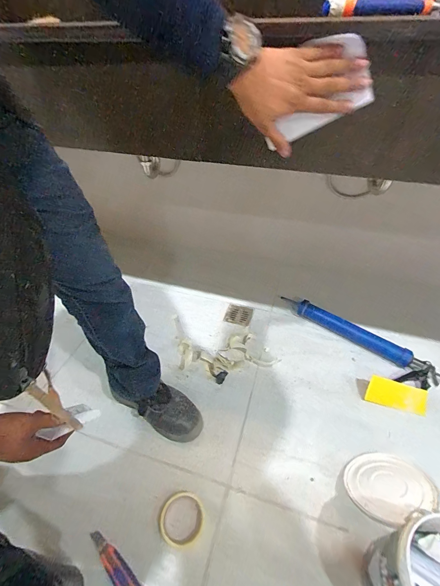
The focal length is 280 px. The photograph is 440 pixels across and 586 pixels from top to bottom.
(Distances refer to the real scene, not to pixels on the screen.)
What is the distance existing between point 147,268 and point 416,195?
3.791ft

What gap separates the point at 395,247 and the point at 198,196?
36.67 inches

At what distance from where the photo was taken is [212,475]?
664mm

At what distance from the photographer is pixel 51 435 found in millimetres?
436

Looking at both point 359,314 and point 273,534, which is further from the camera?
point 359,314

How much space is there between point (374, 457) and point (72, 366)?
89.9 centimetres

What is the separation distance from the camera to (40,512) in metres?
0.64

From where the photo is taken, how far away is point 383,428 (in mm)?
729

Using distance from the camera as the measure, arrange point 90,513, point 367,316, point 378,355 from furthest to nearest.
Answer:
point 367,316, point 378,355, point 90,513

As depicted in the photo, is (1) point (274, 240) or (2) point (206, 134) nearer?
(2) point (206, 134)

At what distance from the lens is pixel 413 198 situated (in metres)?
1.00

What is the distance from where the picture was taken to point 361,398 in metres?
0.80

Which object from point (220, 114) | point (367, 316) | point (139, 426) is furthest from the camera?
point (367, 316)

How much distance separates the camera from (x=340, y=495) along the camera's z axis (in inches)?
24.45

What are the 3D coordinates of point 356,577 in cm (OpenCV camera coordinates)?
(25.1, 52.7, 51.2)

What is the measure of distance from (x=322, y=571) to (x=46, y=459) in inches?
25.86

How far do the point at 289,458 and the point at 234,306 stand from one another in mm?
572

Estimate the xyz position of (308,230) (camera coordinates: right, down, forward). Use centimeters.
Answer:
(40.1, -28.2, 125.4)

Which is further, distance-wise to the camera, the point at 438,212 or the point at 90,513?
the point at 438,212

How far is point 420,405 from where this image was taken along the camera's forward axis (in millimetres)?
761

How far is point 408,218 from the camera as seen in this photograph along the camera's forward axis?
104.4 centimetres

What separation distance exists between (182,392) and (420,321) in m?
1.09

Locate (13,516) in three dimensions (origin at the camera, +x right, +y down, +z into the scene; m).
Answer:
(-0.474, 0.513, 0.636)
